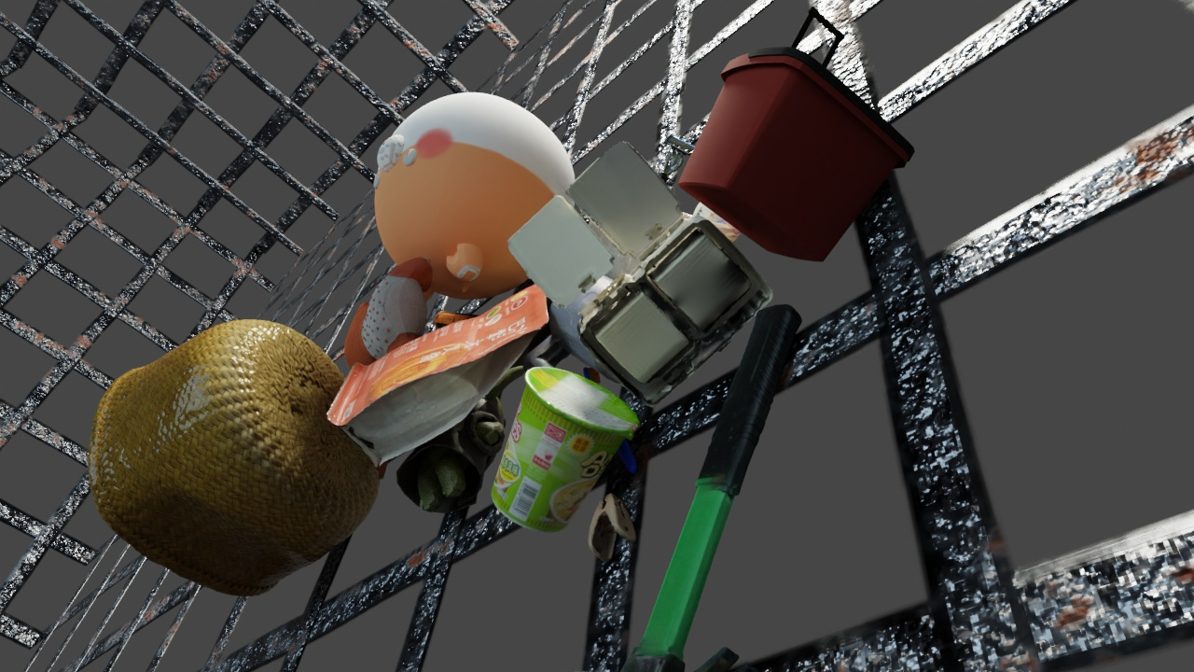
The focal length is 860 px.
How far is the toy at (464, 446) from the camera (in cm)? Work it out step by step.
Edges: (396, 478), (526, 368)
True size: about 17.4 cm
Apparent size = sqrt((526 - 396)^2 + (478 - 368)^2) = 170 px
Depth = focal length * true size / apparent size = 860 * 17.4 / 170 = 88.0 cm
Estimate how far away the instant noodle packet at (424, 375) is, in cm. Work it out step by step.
Edges: (328, 419), (546, 308)
True size: about 24.2 cm
Apparent size = sqrt((546 - 328)^2 + (419 - 308)^2) = 245 px
Depth = focal length * true size / apparent size = 860 * 24.2 / 245 = 84.9 cm
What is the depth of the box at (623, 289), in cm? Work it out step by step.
Edges: (561, 194), (706, 361)
True size: about 18.0 cm
Apparent size = sqrt((706 - 561)^2 + (361 - 194)^2) = 221 px
Depth = focal length * true size / apparent size = 860 * 18.0 / 221 = 70.0 cm
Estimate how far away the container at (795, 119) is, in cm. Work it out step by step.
Edges: (842, 33), (699, 202)
True size: about 17.8 cm
Apparent size = sqrt((842 - 699)^2 + (202 - 33)^2) = 221 px
Depth = focal length * true size / apparent size = 860 * 17.8 / 221 = 69.3 cm
